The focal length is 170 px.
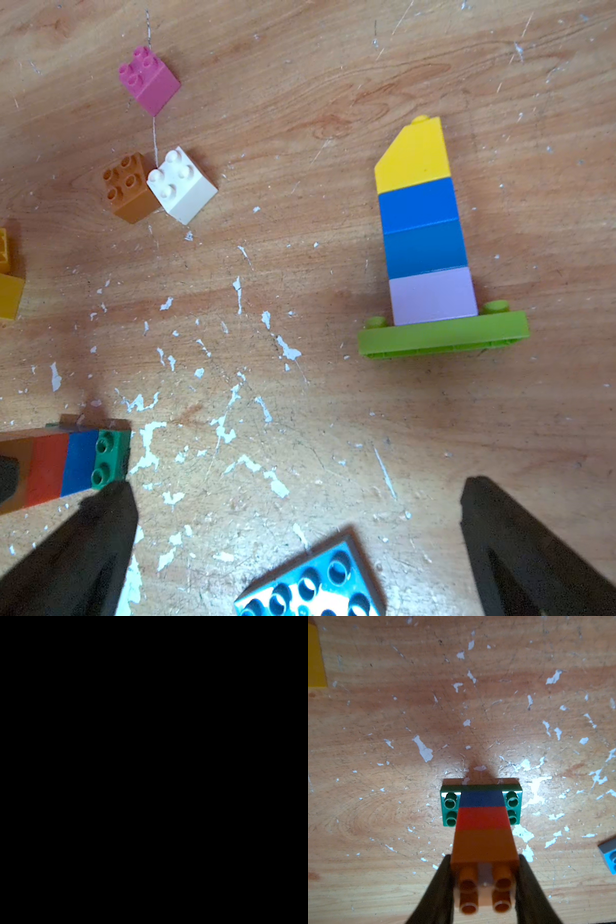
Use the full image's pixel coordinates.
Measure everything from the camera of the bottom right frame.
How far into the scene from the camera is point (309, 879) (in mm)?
192

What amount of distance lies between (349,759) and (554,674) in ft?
0.509

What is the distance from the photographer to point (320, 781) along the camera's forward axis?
14.8 centimetres

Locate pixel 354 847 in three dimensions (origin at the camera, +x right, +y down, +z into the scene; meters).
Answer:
(-0.097, 0.067, 0.173)

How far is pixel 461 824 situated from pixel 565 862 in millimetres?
138

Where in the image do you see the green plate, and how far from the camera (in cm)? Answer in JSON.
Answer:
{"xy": [449, 802], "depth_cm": 14.0}

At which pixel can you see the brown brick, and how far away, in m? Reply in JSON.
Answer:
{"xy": [484, 847], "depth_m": 0.086}

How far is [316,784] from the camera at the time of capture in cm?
14.9

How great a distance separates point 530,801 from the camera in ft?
0.465

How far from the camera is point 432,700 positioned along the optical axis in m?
0.117

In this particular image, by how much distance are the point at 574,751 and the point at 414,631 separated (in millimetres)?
132

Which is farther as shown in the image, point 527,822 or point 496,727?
point 527,822

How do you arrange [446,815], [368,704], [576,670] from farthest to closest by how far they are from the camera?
[446,815] → [368,704] → [576,670]

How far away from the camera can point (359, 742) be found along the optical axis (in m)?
0.133

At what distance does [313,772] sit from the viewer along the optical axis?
145mm

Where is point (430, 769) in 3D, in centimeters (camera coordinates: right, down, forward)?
(-2.3, -0.1, 13.7)

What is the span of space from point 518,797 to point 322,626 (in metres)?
0.160

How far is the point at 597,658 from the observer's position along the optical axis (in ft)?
0.323

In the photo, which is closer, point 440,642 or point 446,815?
point 440,642
